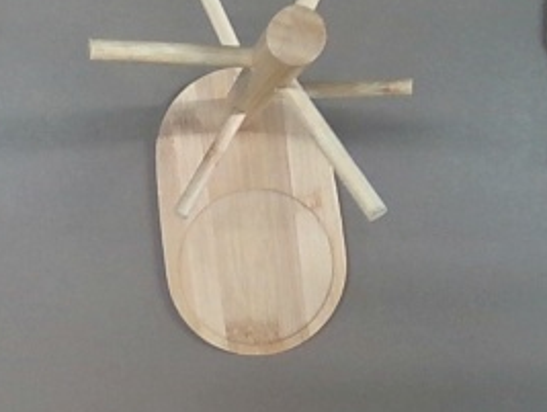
Depth to the spot at pixel column 443, row 390, please. In mm, please. Leave out the unit.
642
What is the direct line distance between the spot at pixel column 482, row 33 and the spot at pixel column 490, row 322 in mm? Leave out the unit.
221
Work out how far the spot at pixel column 275, row 390 is from the camera's viewpoint. In mm, please. Leave out the unit.
623
how far away is the spot at pixel column 490, row 322 from the camera in this shot
In mm, please. Leave out the unit.
647
Quick one: depth of the spot at pixel column 482, row 33 in mm? Leave out the unit.
646
